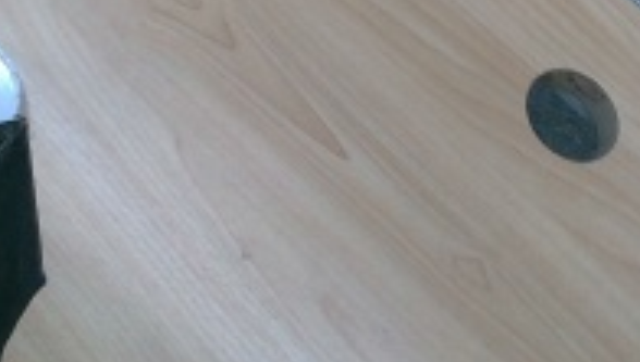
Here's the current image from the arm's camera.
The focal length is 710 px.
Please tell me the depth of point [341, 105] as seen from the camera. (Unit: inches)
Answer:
12.8 in
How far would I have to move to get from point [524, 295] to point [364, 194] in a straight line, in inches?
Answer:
3.2 in
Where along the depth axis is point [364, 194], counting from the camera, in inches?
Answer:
12.4 in
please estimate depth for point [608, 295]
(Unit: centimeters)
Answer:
33.0 cm
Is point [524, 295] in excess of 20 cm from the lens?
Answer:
Yes
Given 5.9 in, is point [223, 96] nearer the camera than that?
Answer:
No
